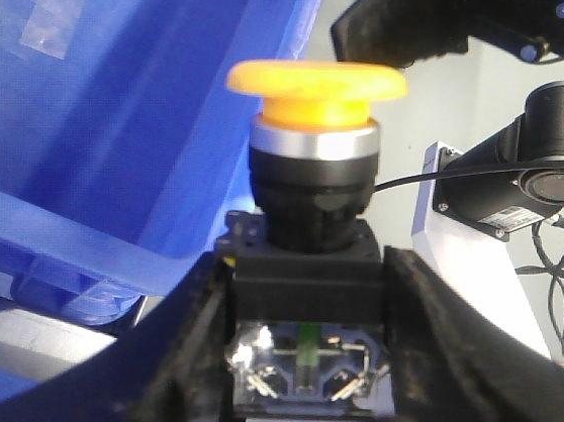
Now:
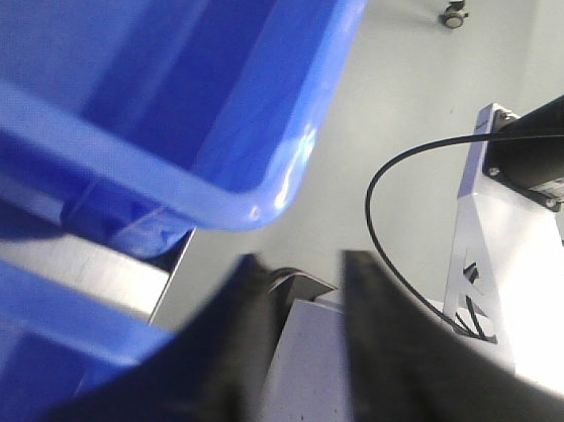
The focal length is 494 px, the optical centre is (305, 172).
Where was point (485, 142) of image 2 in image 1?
[433, 180]
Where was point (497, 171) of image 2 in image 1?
[446, 206]
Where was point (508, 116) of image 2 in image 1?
[453, 153]
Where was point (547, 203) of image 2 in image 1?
[496, 234]
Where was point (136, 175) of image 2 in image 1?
[77, 250]
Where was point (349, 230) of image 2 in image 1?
hidden
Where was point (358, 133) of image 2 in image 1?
hidden
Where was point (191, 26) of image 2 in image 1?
[141, 87]
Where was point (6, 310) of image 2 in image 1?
out of view
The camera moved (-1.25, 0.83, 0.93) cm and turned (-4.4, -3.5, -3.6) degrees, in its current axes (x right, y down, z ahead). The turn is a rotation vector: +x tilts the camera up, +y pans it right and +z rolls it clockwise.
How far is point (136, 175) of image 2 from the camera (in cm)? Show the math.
In image 1: (77, 250)
Lens distortion: small
Corrected for the turn = (77, 250) rotated by (4.4, 3.5, 3.6) degrees = (111, 197)
Disparity in x = 111 - 136 = -25 px
Pixels from centre = 111 - 305 = -194 px
Depth = (focal length × move right - pixels from centre × move ahead) / disparity = (494 × (-1.25) - (-194) × 0.93) / (-25) = (-617.5 - (-180.42)) / (-25) = -437.08 / (-25) = 17.5 cm
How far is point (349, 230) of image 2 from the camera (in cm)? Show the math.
In image 1: hidden, so can't triangulate
Depth by eye ≈ 122.8 cm
